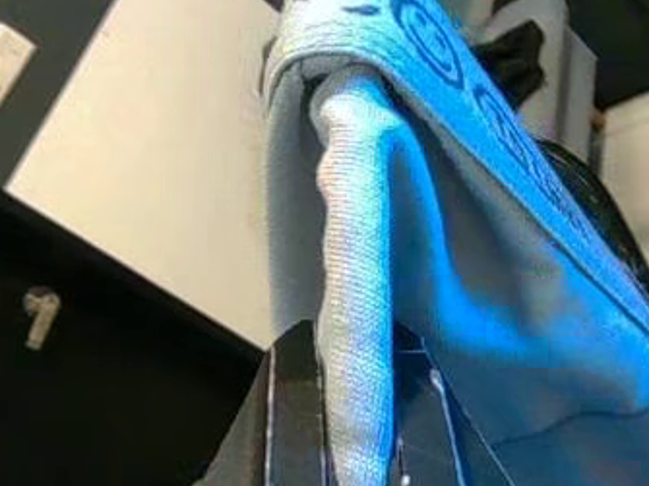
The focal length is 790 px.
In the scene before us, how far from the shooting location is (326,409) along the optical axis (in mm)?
81

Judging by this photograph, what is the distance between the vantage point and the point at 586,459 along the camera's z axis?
12.9 centimetres

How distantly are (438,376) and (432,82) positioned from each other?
0.040 metres

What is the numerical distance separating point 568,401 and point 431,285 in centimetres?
3.2

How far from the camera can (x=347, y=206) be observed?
0.286ft

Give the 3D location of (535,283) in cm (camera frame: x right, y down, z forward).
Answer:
(3.0, 0.6, 11.5)

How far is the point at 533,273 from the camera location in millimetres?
114

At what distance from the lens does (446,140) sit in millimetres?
104

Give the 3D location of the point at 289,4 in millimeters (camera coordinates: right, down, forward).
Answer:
(-5, -33, 109)

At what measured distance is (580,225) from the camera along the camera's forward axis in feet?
0.420

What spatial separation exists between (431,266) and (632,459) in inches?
2.00

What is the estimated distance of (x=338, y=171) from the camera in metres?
0.089

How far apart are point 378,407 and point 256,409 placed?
0.045 ft

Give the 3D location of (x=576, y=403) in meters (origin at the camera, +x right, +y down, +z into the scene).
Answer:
(0.038, 0.025, 0.123)

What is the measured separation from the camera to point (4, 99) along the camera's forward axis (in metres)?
1.290

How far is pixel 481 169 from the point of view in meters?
0.106

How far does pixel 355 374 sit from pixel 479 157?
40mm
